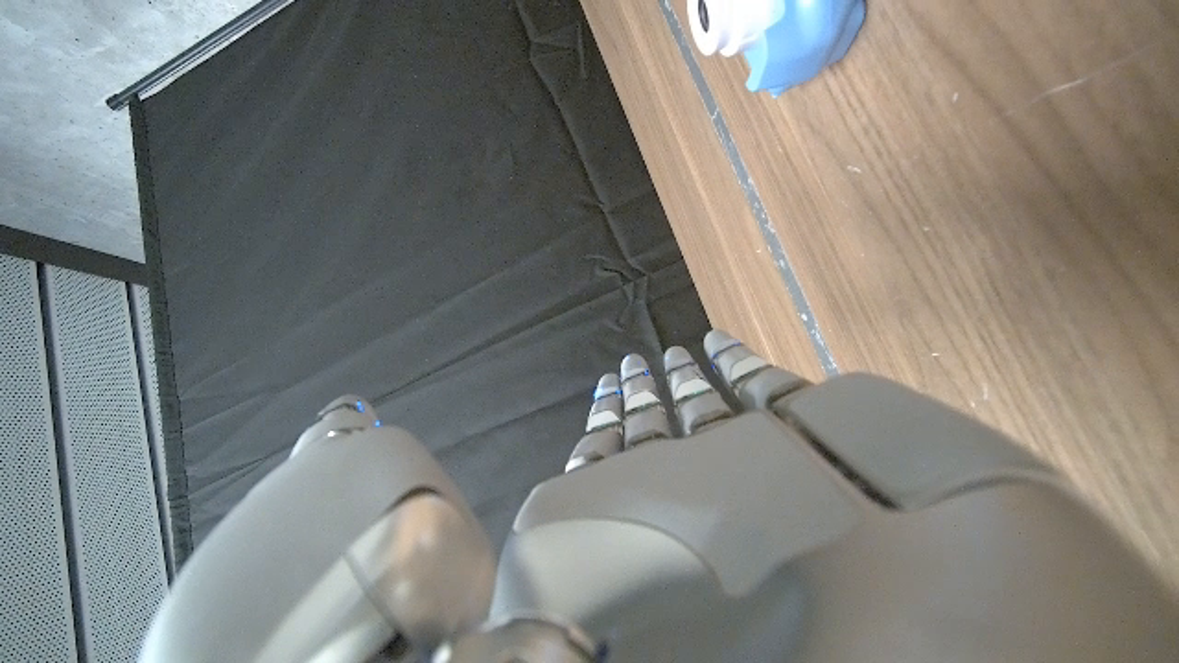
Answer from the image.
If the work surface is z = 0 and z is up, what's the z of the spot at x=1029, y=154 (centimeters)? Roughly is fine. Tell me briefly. The spot at x=1029, y=154 is 0 centimetres above the work surface.
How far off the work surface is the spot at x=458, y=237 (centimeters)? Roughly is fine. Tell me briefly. Measured up from the work surface, the spot at x=458, y=237 is at 29 centimetres.
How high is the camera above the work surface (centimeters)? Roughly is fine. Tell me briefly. The camera is 13 centimetres above the work surface.
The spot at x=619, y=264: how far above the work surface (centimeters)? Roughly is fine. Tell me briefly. Measured up from the work surface, the spot at x=619, y=264 is at 8 centimetres.
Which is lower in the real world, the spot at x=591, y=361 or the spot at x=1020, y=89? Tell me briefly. The one that's lower is the spot at x=1020, y=89.
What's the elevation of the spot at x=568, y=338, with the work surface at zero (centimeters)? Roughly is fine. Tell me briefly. The spot at x=568, y=338 is 18 centimetres above the work surface.
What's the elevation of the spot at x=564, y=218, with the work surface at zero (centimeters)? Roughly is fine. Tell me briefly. Relative to the work surface, the height of the spot at x=564, y=218 is 13 centimetres.
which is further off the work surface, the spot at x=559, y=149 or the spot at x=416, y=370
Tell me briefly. The one that's higher is the spot at x=416, y=370.
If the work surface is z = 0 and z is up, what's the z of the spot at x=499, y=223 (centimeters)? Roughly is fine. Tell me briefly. The spot at x=499, y=223 is 23 centimetres above the work surface.
